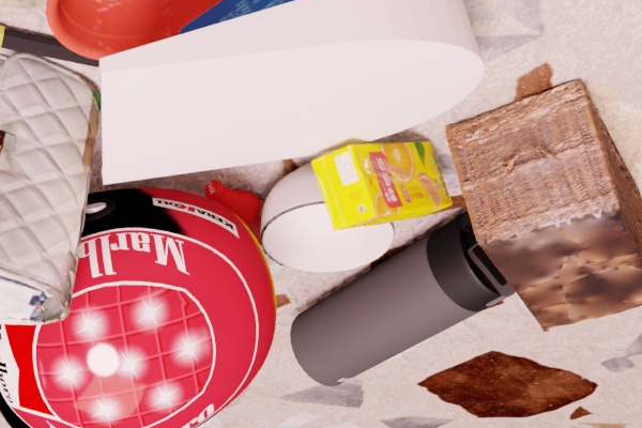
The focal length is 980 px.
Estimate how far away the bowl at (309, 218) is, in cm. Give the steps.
Opposite edges: (271, 187), (374, 261)
Physical size across the line of sight ≈ 10.9 cm
Apparent size = √((374 - 271)² + (261 - 187)²) = 127 px
Distance from the camera = focal length × physical size / apparent size = 980 × 10.9 / 127 = 84.1 cm
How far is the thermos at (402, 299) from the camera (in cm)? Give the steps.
Opposite edges: (299, 364), (486, 254)
Physical size across the line of sight ≈ 21.0 cm
Apparent size = √((486 - 299)² + (364 - 254)²) = 217 px
Distance from the camera = focal length × physical size / apparent size = 980 × 21.0 / 217 = 94.8 cm
